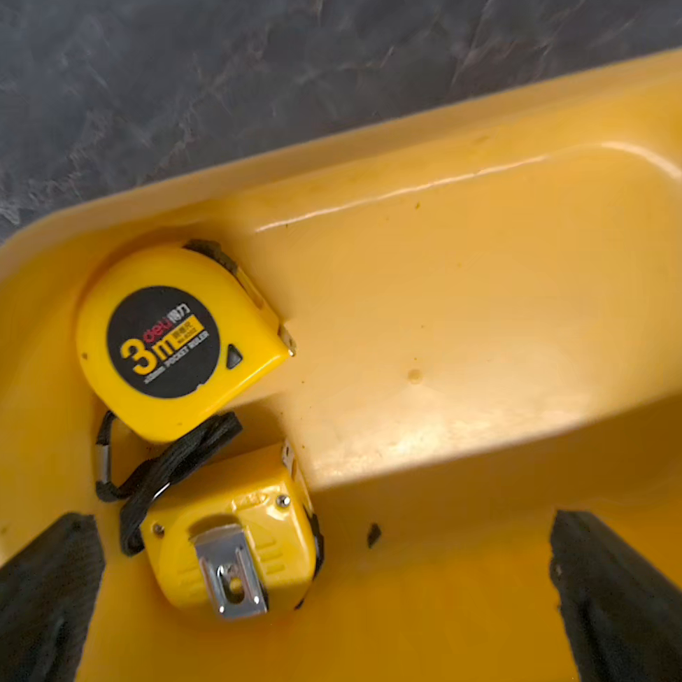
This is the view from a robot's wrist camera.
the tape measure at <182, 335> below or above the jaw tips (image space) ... above
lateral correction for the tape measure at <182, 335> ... left
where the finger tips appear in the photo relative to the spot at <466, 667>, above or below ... above
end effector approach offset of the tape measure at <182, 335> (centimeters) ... 6
